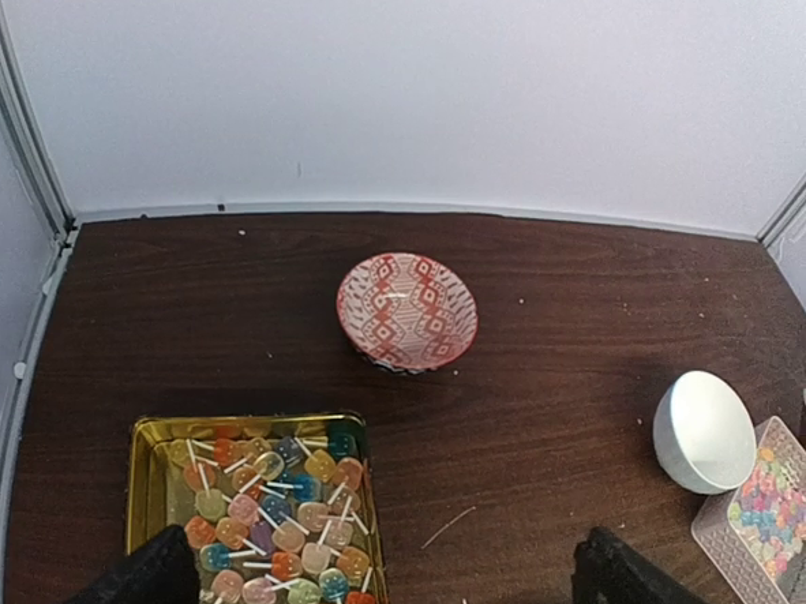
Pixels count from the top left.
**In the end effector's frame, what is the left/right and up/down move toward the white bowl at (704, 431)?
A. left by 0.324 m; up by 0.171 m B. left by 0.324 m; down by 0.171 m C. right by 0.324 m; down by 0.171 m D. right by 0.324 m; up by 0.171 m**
C.

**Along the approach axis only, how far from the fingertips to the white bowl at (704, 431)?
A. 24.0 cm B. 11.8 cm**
A.

